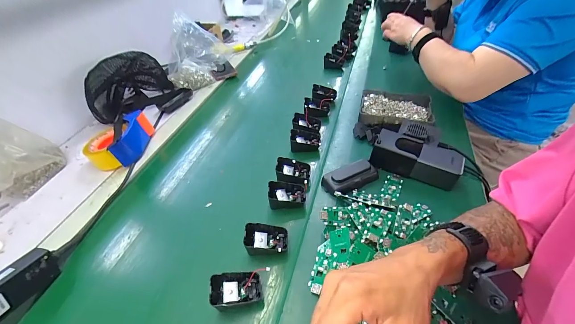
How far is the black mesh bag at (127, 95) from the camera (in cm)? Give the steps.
Edges: (90, 110), (165, 71)
Physical size ≈ 24.0 cm
Apparent size = sqrt((165 - 90)^2 + (110 - 71)^2) = 85 px
Focal length ≈ 270 px
Distance from the camera = focal length * physical size / apparent size = 270 * 24.0 / 85 = 76.2 cm
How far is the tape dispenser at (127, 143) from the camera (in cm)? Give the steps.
Edges: (93, 165), (153, 124)
Physical size ≈ 16.9 cm
Apparent size = sqrt((153 - 93)^2 + (165 - 124)^2) = 73 px
Distance from the camera = focal length * physical size / apparent size = 270 * 16.9 / 73 = 62.5 cm
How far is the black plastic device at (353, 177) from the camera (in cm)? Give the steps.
Edges: (323, 187), (375, 168)
Physical size ≈ 10.7 cm
Apparent size = sqrt((375 - 323)^2 + (187 - 168)^2) = 55 px
Distance from the camera = focal length * physical size / apparent size = 270 * 10.7 / 55 = 52.5 cm
